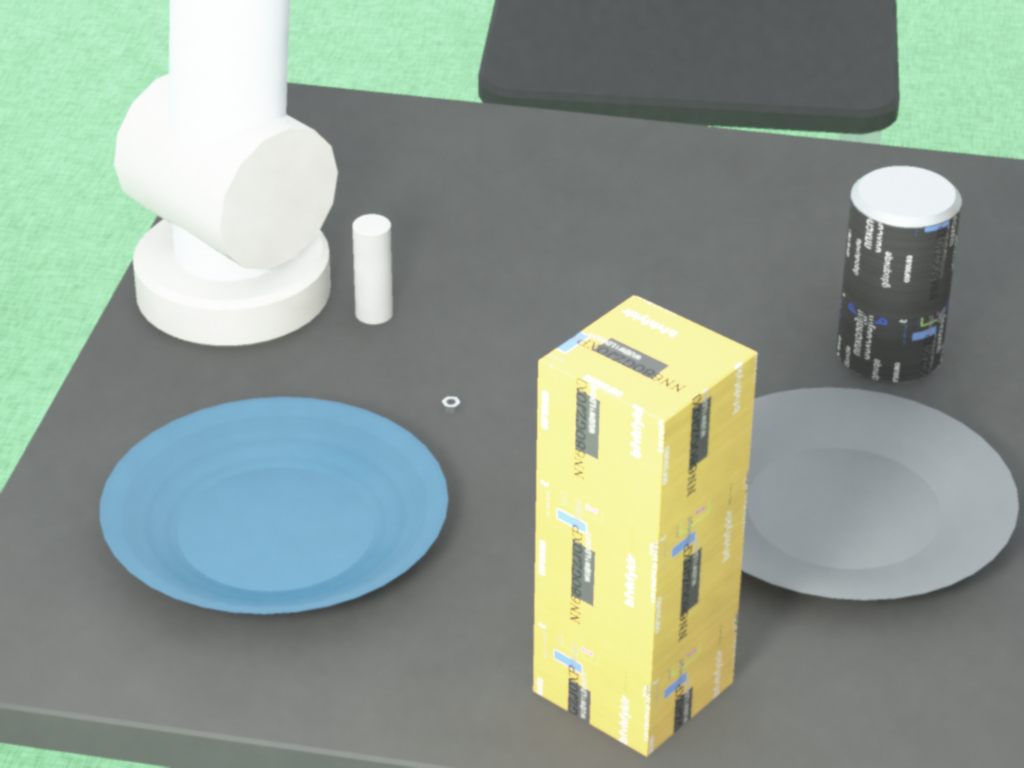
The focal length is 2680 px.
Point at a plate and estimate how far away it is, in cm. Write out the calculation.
Pixel: (273, 505)
Edge pixels: (100, 505), (446, 505)
Apparent size = 446 - 100 = 346 px
True size: about 19.6 cm
Distance from the camera = focal length * true size / apparent size = 2680 * 19.6 / 346 = 151.8 cm
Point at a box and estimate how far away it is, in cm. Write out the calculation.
Pixel: (640, 520)
Edge pixels: (619, 740), (652, 304)
Apparent size = sqrt((652 - 619)^2 + (740 - 304)^2) = 437 px
True size: about 23.3 cm
Distance from the camera = focal length * true size / apparent size = 2680 * 23.3 / 437 = 142.9 cm
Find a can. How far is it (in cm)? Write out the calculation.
Pixel: (897, 274)
Edge pixels: (885, 383), (909, 167)
Apparent size = sqrt((909 - 885)^2 + (383 - 167)^2) = 217 px
True size: about 13.4 cm
Distance from the camera = focal length * true size / apparent size = 2680 * 13.4 / 217 = 165.5 cm
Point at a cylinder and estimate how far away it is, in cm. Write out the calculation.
Pixel: (372, 269)
Edge pixels: (371, 215), (374, 323)
Apparent size = sqrt((374 - 371)^2 + (323 - 215)^2) = 108 px
True size: about 7.1 cm
Distance from the camera = focal length * true size / apparent size = 2680 * 7.1 / 108 = 176.2 cm
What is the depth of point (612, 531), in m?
1.324
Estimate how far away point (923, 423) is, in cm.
160.1
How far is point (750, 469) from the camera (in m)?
1.577
